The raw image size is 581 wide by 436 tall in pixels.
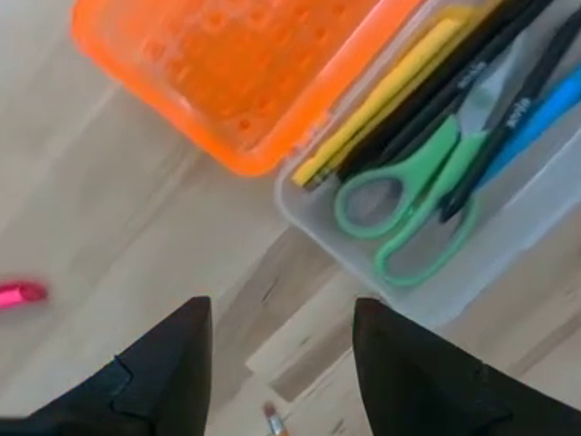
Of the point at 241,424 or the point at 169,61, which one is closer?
the point at 169,61

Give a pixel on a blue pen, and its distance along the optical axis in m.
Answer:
[558,93], 0.297 m

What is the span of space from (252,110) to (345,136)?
57mm

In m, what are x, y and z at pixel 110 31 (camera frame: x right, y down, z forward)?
(-0.095, -0.099, 0.260)

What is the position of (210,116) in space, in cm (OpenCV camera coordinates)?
(-4.7, -5.9, 29.4)

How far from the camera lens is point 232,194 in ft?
1.029

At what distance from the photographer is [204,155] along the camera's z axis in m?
0.308

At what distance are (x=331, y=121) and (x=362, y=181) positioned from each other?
40mm

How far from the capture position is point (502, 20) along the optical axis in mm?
292

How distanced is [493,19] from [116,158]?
0.233m

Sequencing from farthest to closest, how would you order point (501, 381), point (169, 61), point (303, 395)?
point (303, 395), point (169, 61), point (501, 381)

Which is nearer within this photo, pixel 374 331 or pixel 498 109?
pixel 374 331

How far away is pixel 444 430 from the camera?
2.67 inches

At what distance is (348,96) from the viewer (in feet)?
0.950

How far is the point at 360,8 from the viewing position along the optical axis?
29.5 centimetres

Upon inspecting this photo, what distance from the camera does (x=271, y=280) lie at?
0.326 m

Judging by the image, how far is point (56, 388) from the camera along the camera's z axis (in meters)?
0.331

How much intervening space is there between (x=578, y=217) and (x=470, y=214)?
0.083m
